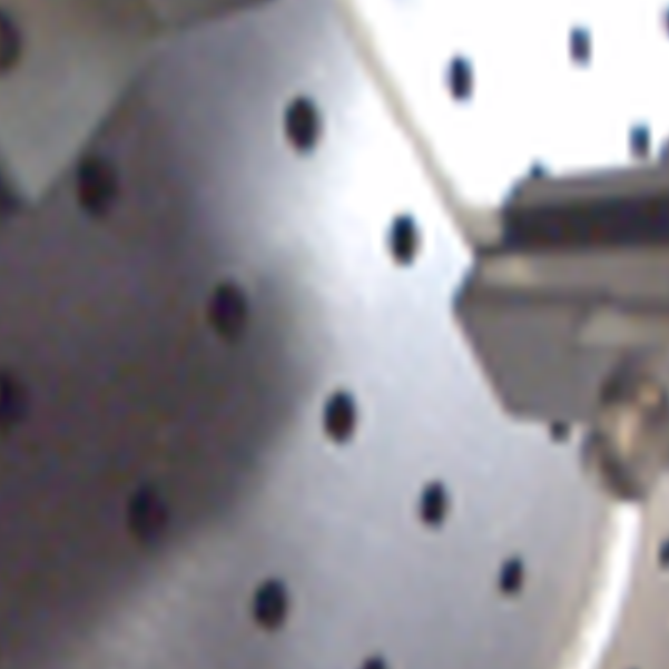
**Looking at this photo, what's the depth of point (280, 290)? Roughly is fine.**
About 16 centimeters

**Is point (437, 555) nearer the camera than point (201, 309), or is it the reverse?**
Point (201, 309)

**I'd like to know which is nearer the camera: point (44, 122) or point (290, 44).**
Point (44, 122)

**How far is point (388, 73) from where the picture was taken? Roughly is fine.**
About 13 centimeters

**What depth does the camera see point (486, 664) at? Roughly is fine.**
About 19 centimeters

